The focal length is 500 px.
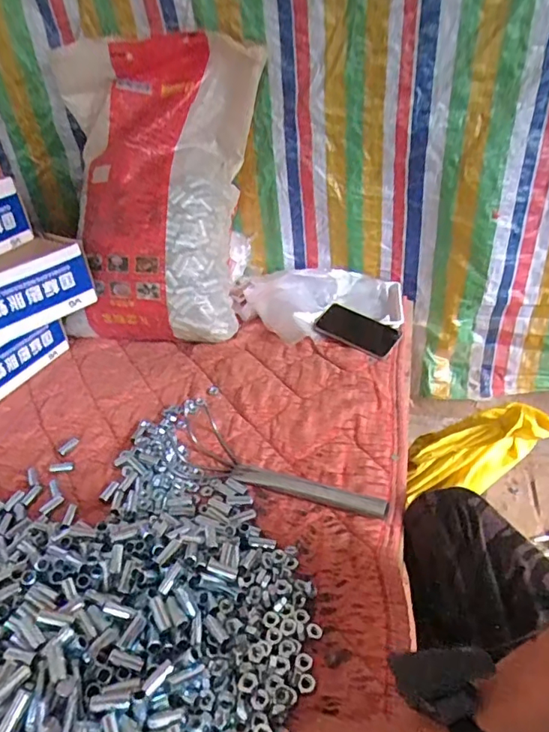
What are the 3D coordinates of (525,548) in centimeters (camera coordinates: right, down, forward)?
(27.2, 19.8, 54.1)

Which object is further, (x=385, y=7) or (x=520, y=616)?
(x=385, y=7)

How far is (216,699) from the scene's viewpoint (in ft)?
1.479

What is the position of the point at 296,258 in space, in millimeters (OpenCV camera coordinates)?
(47, -227, 1054)

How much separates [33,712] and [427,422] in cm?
104.5

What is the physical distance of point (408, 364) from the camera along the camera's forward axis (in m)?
0.872

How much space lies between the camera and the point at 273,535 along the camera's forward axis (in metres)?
0.604

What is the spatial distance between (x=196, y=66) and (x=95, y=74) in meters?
0.165

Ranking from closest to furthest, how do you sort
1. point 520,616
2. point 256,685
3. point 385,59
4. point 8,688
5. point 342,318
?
point 8,688 → point 256,685 → point 520,616 → point 385,59 → point 342,318

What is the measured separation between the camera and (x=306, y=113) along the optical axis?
0.811m

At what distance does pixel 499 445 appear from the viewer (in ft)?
3.179

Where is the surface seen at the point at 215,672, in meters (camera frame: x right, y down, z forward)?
(-0.055, 0.286, 0.467)

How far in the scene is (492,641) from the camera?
19.98 inches

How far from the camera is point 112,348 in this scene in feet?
3.138

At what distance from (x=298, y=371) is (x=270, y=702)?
505 millimetres

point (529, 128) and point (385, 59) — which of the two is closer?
point (385, 59)

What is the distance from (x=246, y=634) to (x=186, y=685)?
70 mm

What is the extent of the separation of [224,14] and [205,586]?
0.765m

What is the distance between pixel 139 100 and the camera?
0.807 metres

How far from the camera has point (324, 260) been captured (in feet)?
3.420

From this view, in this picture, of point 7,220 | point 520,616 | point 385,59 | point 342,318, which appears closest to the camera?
point 520,616

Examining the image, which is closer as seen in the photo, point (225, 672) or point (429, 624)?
point (225, 672)

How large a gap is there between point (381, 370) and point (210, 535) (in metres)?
0.415
